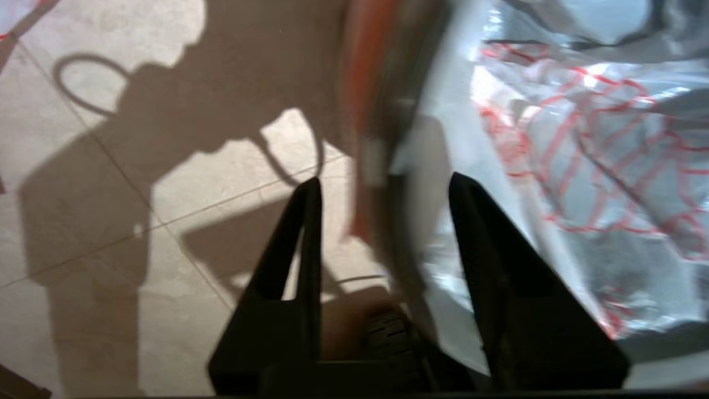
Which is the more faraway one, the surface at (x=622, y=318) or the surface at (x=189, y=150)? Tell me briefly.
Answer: Looks like the surface at (x=189, y=150).
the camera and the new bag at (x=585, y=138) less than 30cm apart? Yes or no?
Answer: yes
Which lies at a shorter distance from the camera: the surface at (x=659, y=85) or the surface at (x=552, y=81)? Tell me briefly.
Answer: The surface at (x=659, y=85) is nearer the lens.
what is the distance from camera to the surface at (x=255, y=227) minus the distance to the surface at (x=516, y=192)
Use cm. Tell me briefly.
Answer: It's 22.7cm deeper.
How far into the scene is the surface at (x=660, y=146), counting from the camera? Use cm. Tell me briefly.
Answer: Close to 21.2cm.
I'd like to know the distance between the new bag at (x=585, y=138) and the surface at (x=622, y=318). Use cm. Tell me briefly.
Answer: ~11.1cm
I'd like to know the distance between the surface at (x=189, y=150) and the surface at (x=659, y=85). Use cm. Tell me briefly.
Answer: About 39.9cm, straight-line.
